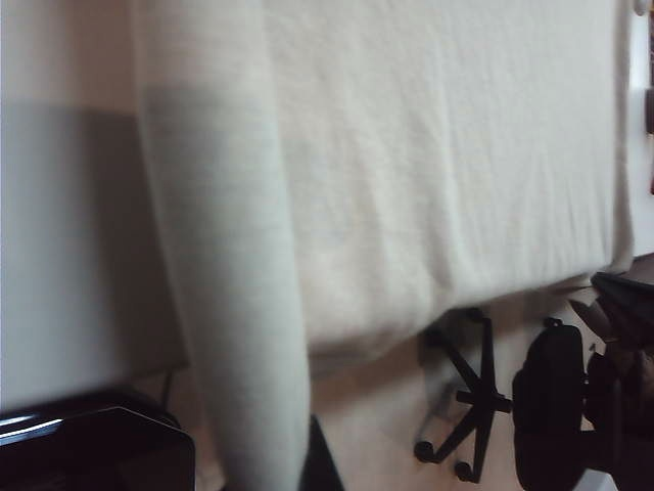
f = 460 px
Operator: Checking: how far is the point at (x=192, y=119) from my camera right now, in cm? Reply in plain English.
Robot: Measured from the camera, the point at (x=192, y=119) is 8.2 cm away.
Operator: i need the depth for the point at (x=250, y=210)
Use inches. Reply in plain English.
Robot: The range from the camera to the point at (x=250, y=210) is 3.5 in.
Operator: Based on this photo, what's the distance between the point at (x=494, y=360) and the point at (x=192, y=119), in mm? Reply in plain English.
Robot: Taking depth into account, the point at (x=494, y=360) and the point at (x=192, y=119) are 1907 mm apart.
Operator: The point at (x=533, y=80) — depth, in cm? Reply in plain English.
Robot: From the viewpoint of this photo, the point at (x=533, y=80) is 24.6 cm away.
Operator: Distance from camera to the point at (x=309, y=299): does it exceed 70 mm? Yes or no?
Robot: yes
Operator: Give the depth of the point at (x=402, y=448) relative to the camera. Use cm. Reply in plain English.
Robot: Along the camera's viewing axis, the point at (x=402, y=448) is 141.8 cm out.
